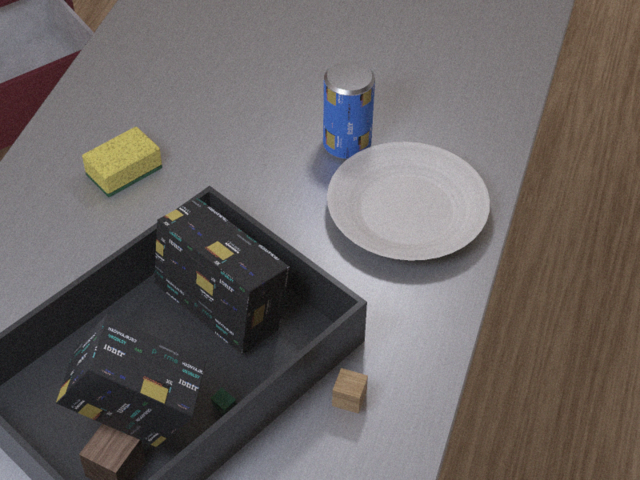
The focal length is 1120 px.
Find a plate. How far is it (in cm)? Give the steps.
Position in the image: (408, 201)
Opposite edges: (327, 200), (489, 200)
Apparent size = 489 - 327 = 162 px
Actual size ≈ 20.6 cm
Distance = focal length * actual size / apparent size = 1120 * 20.6 / 162 = 142.4 cm
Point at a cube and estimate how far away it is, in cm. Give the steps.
Position in the image: (112, 455)
Opposite edges: (85, 446), (138, 469)
Apparent size = sqrt((138 - 85)^2 + (469 - 446)^2) = 58 px
Actual size ≈ 6.4 cm
Distance = focal length * actual size / apparent size = 1120 * 6.4 / 58 = 123.6 cm
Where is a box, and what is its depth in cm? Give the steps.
Position in the image: (132, 382)
Opposite edges: (113, 427), (153, 336)
Apparent size = sqrt((153 - 113)^2 + (427 - 336)^2) = 99 px
Actual size ≈ 10.4 cm
Distance = focal length * actual size / apparent size = 1120 * 10.4 / 99 = 117.7 cm
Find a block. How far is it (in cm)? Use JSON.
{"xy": [223, 401], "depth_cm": 122.8}
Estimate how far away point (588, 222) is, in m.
2.282
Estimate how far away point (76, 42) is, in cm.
230.9
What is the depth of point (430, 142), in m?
1.533
